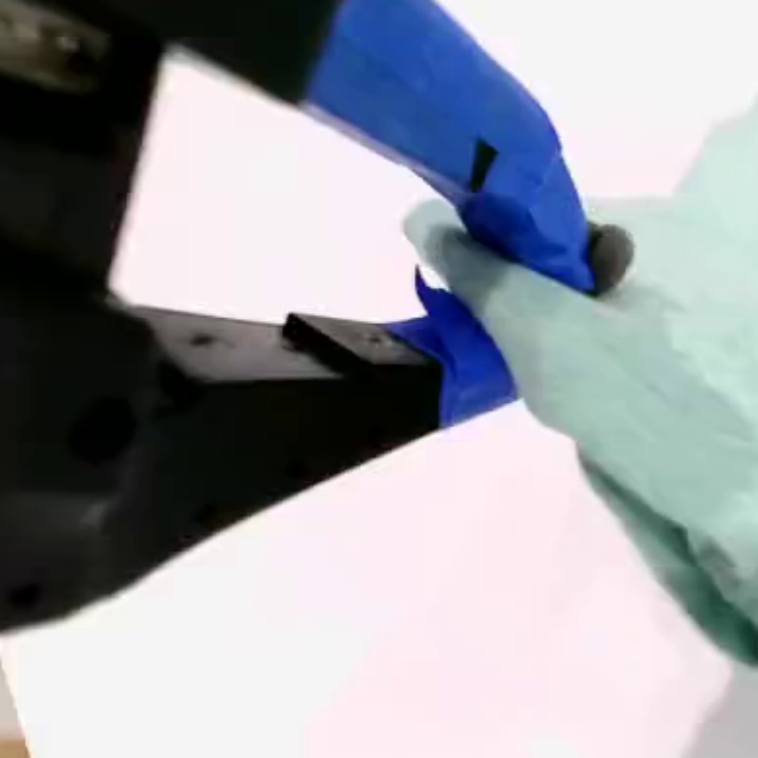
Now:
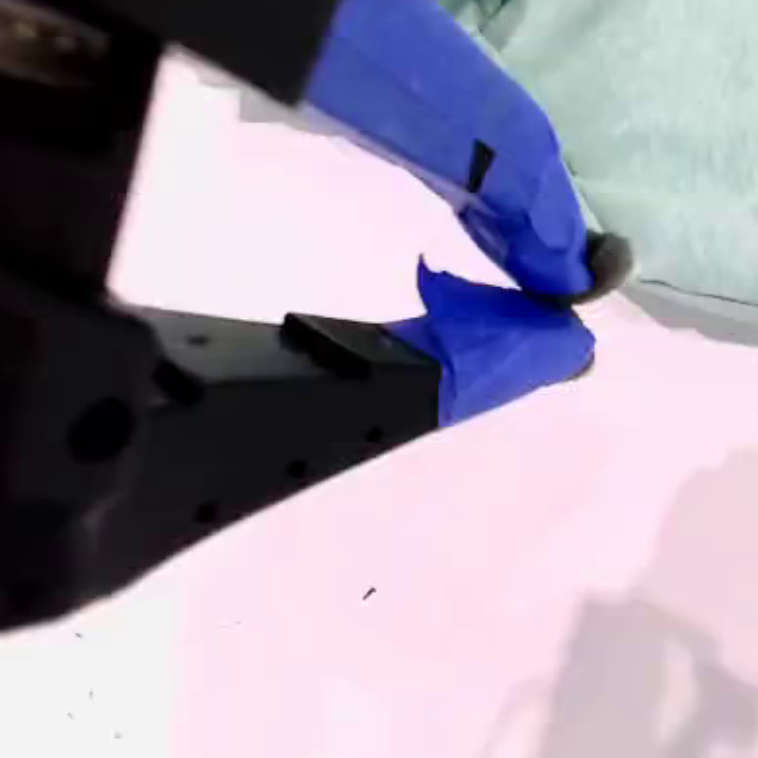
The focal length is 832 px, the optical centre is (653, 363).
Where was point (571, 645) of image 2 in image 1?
out of view
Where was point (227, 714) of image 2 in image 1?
out of view
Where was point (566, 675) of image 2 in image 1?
out of view
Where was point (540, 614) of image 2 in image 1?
out of view
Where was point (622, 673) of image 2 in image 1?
out of view
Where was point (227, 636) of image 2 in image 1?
out of view
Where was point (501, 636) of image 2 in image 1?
out of view
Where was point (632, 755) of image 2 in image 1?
out of view
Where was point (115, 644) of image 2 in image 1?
out of view
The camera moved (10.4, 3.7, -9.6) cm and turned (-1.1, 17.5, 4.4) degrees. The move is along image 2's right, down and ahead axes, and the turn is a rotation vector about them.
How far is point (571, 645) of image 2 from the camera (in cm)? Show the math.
In image 1: out of view, so can't triangulate
Depth ≈ 18.8 cm
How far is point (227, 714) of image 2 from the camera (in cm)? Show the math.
In image 1: out of view, so can't triangulate
Depth ≈ 22.0 cm
